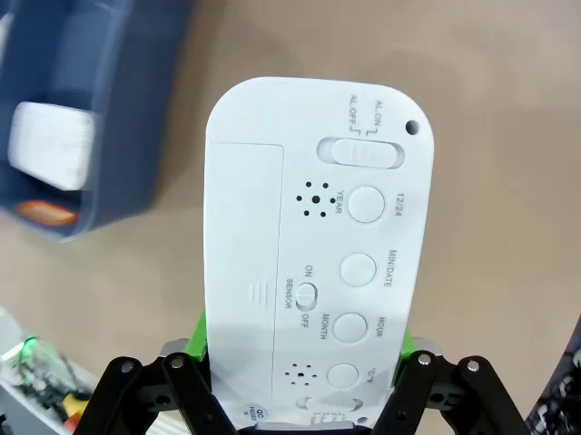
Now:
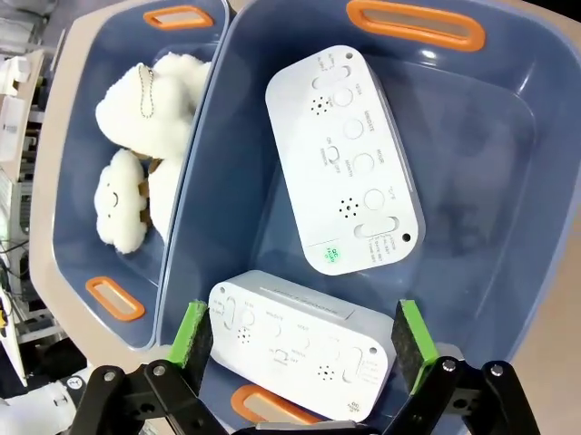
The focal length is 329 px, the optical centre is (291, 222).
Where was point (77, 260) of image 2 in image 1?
out of view
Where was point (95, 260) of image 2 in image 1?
out of view
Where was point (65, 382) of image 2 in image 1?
out of view
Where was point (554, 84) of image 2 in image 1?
out of view
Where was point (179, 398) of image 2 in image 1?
on the gripper
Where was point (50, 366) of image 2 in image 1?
out of view
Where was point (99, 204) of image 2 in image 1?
out of view
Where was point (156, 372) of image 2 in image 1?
on the gripper
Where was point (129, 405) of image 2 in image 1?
on the gripper
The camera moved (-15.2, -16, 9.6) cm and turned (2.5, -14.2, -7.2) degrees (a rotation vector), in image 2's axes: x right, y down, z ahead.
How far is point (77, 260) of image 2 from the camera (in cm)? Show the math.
Same point in image 1: out of view, so can't triangulate
Depth by eye ≈ 31.1 cm
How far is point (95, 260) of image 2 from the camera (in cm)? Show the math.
Same point in image 1: out of view, so can't triangulate
Depth by eye ≈ 32.9 cm
